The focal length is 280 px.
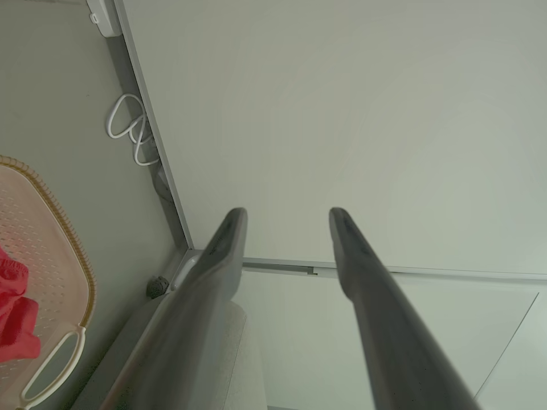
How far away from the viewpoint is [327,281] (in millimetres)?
967

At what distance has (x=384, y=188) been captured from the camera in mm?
731

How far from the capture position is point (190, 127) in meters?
0.73

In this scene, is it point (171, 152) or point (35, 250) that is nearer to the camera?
point (35, 250)

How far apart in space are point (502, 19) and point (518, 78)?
0.423 ft

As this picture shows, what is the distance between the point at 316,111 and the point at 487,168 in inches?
17.94

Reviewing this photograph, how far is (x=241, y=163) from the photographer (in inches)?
30.13

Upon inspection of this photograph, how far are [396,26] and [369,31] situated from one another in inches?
2.14

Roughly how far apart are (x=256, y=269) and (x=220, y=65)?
0.66 meters

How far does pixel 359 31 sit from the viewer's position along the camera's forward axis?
540 mm

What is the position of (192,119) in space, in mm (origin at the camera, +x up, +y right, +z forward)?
(219, -204, 717)

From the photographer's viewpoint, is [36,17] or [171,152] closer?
[36,17]

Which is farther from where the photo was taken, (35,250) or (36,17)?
(36,17)

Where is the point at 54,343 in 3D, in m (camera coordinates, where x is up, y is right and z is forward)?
(-0.201, -0.317, 0.420)

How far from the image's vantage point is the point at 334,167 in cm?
72.5

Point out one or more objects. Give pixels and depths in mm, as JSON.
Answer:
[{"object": "basket", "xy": [70, 239], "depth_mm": 422}]

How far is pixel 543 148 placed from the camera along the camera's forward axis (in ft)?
1.95

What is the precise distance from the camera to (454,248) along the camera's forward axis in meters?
0.80
